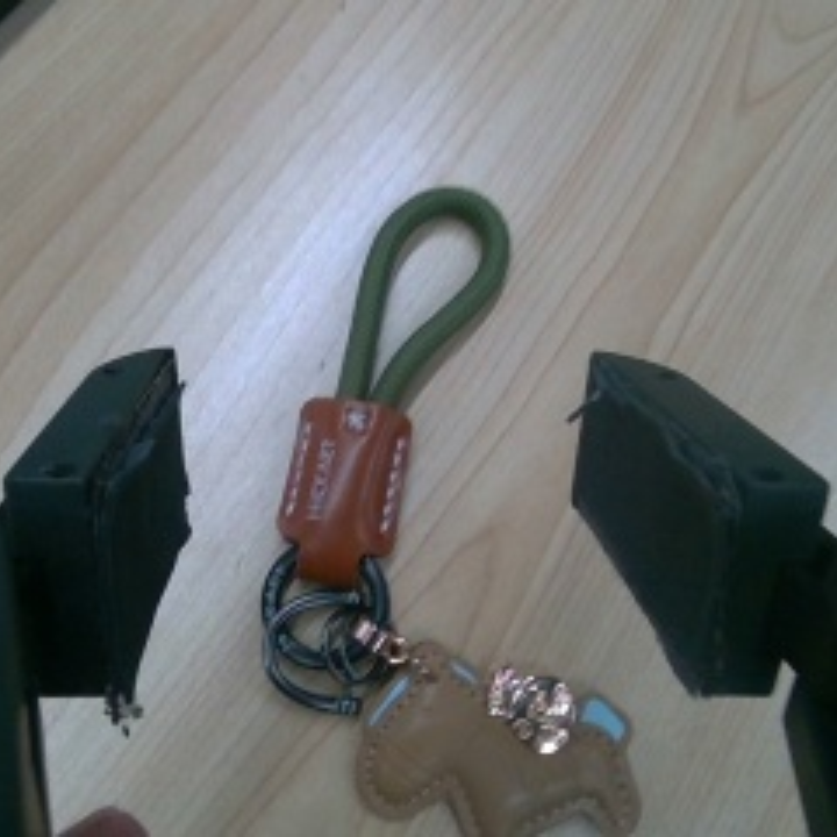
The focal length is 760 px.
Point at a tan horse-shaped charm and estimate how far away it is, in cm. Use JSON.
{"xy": [493, 762], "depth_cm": 15.4}
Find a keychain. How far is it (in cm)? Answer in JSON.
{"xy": [347, 479], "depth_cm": 16.5}
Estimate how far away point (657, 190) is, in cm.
20.0
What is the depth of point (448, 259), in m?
0.19
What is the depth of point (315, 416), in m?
0.17
